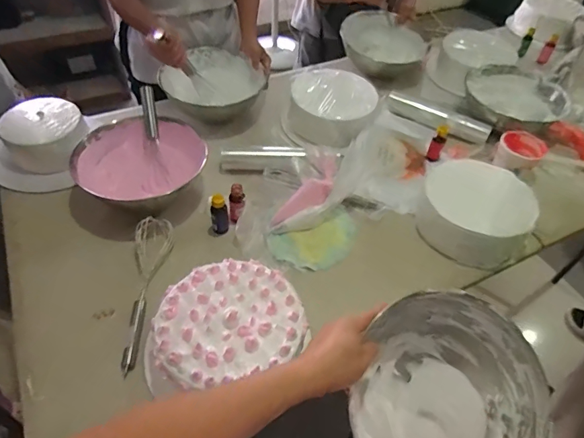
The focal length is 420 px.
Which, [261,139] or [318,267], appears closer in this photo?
[318,267]

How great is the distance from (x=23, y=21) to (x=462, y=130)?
5.825 feet

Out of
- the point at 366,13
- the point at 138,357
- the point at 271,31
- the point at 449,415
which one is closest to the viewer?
the point at 449,415

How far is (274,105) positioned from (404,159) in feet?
1.10

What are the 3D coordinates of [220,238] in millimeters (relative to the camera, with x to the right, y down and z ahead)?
(-131, 36, 773)

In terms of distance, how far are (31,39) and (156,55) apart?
138.9 centimetres

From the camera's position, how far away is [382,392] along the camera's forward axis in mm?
517

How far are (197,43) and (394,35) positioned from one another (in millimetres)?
522

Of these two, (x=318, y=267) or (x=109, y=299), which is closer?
(x=109, y=299)

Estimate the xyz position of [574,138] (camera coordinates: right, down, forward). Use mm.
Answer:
(667, -189, 990)

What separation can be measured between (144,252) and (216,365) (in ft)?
0.94

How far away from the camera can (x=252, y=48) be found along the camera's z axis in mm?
1006

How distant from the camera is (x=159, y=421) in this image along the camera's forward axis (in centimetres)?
33.4

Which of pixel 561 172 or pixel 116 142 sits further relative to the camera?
pixel 561 172

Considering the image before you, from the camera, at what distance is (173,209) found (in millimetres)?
805

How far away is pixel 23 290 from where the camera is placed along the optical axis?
65.0 centimetres

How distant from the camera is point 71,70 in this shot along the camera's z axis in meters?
2.08

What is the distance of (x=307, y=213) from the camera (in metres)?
0.78

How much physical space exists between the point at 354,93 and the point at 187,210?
46.2 centimetres

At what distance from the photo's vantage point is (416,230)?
2.579 feet

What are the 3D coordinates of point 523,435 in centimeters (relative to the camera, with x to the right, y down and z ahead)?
(27.2, 25.5, 49.5)

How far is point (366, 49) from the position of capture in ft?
3.75

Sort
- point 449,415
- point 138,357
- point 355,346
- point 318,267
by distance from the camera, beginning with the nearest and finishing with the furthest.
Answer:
point 355,346 → point 449,415 → point 138,357 → point 318,267
